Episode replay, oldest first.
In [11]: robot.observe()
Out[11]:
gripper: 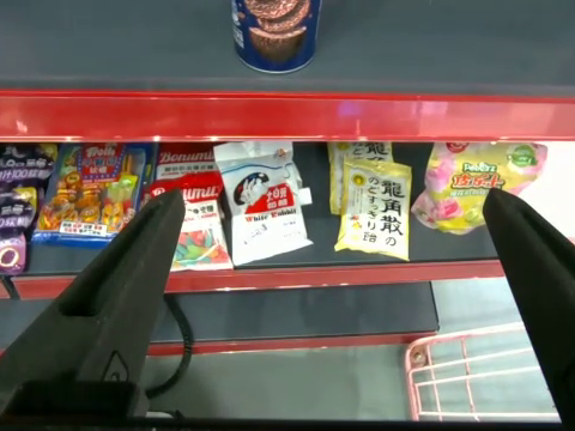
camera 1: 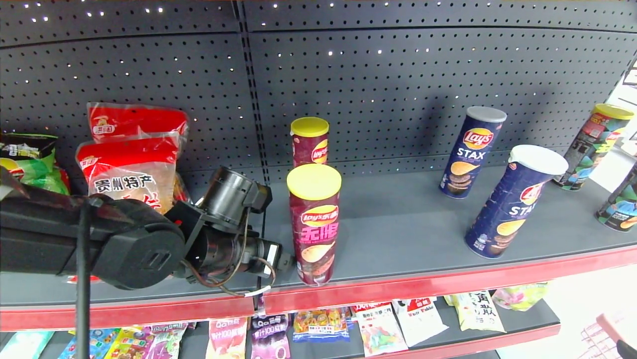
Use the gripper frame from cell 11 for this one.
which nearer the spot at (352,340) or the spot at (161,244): The spot at (161,244)
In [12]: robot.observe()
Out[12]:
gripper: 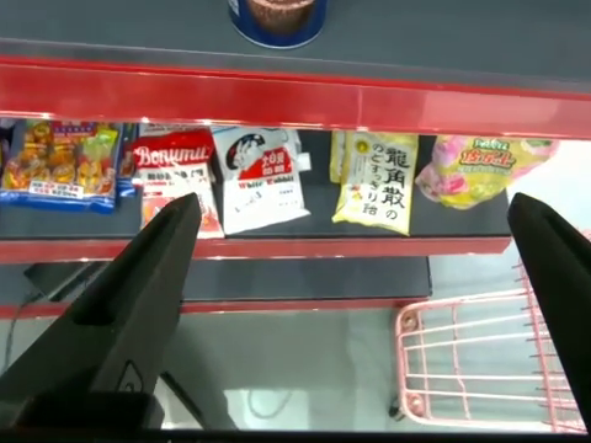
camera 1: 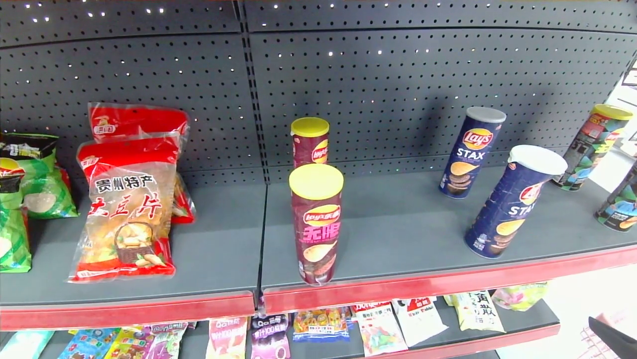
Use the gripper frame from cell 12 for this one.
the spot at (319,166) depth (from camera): 0.715 metres
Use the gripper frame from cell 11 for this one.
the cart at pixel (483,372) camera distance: 1.033 metres
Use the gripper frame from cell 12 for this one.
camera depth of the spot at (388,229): 0.682 metres
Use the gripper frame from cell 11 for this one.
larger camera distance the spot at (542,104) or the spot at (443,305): The spot at (443,305)
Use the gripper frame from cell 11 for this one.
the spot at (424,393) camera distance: 1.006 metres
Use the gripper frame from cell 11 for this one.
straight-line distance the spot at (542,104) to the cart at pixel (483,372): 0.921 metres
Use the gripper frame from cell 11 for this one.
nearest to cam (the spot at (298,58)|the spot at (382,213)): The spot at (298,58)
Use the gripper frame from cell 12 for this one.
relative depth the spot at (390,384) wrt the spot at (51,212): 0.420 metres
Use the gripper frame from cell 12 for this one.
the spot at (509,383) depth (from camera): 1.056 metres
